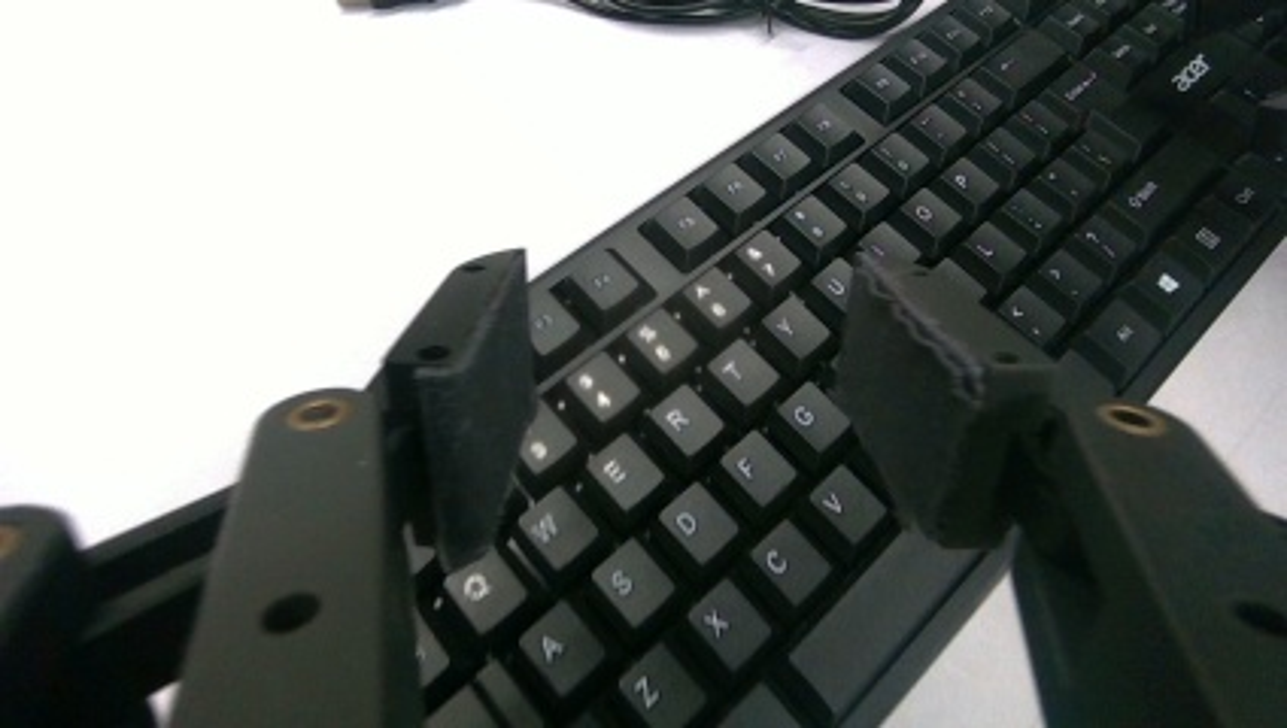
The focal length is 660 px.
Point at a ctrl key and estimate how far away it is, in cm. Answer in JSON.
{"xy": [1118, 341], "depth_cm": 17.1}
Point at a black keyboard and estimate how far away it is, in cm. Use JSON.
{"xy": [702, 589], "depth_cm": 14.1}
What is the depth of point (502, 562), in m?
0.137
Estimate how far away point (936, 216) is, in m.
0.183
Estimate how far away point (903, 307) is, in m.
0.093
